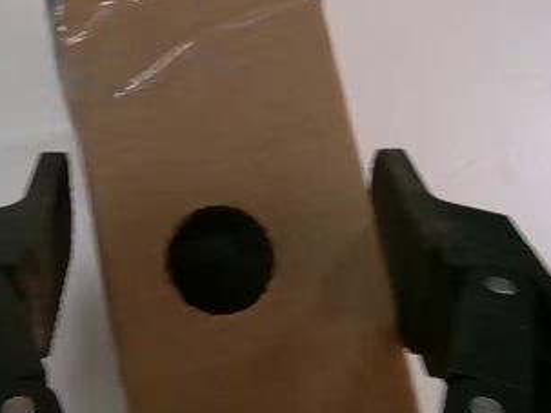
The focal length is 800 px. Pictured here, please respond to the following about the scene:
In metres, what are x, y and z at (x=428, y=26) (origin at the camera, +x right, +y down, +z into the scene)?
(0.071, -0.086, 0.385)

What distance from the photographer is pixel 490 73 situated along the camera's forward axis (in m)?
0.386

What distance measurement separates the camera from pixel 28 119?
1.159ft

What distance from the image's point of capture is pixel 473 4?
0.388m

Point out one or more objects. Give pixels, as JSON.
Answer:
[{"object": "box", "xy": [200, 173]}]

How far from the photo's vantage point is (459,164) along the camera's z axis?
15.01 inches

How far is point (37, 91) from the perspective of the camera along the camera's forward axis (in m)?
0.355

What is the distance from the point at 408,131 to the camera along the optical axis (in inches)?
14.97

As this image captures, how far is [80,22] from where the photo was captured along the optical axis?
152 mm

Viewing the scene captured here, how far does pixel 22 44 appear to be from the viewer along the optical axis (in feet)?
1.168
